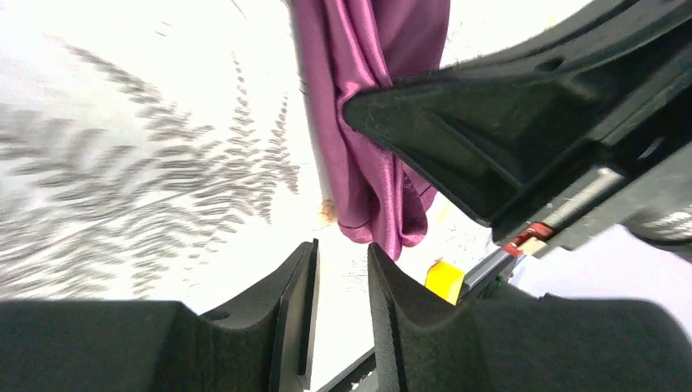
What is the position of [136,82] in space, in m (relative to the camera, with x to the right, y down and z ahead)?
(-0.061, -0.033, 0.104)

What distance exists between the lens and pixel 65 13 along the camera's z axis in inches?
3.44

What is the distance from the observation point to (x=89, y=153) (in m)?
0.10

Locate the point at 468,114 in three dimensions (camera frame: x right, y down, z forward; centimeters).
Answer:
(4.7, -3.1, 13.8)

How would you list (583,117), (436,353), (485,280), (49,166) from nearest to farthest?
1. (436,353)
2. (49,166)
3. (583,117)
4. (485,280)

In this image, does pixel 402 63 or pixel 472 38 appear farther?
pixel 472 38

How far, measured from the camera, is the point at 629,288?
667 millimetres

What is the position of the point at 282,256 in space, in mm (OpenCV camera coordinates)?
(-32, 30, 180)

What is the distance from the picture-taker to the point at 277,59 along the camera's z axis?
0.14 metres

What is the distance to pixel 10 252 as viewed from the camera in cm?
9.7

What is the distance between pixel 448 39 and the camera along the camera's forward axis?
0.697 feet

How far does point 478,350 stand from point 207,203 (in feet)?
0.40

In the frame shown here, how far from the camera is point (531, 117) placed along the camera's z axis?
12.9cm

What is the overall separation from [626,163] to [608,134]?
1.3cm

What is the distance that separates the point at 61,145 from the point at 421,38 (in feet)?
0.48

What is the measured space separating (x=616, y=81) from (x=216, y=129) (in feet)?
0.43

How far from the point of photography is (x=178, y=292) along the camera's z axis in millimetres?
142

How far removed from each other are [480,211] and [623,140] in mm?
55

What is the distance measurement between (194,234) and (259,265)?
0.04m

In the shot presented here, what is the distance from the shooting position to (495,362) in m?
0.03

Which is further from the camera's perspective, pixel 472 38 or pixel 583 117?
pixel 472 38

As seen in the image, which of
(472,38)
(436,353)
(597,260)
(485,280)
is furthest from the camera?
(597,260)

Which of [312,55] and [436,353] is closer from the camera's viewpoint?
[436,353]
